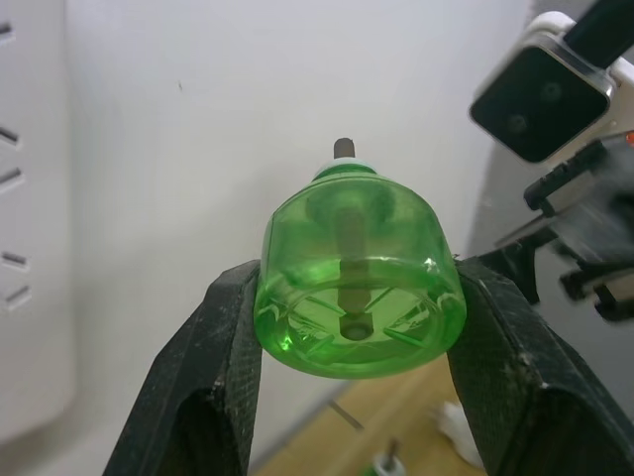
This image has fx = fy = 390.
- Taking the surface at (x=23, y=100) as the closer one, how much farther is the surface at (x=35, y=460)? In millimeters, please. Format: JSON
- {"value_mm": 45}
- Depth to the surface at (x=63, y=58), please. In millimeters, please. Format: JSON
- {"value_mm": 157}
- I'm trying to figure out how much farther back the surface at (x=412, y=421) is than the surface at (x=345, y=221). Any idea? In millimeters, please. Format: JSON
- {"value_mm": 329}
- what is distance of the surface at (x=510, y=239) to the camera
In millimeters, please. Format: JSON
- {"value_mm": 176}
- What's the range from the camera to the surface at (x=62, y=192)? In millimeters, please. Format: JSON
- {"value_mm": 169}
